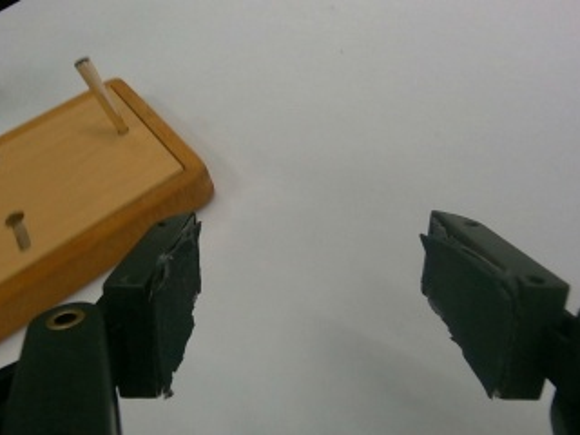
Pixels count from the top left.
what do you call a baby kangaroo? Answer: a joey
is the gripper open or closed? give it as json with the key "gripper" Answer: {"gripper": "open"}
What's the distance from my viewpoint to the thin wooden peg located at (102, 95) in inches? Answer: Around 8.0 inches.
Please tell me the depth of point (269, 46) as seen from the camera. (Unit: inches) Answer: 11.0 inches from the camera.
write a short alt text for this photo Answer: gripper above a white surface beside a wooden board
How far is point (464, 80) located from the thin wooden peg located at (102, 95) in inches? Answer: That's roughly 7.9 inches.
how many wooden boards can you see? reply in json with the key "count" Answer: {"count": 1}
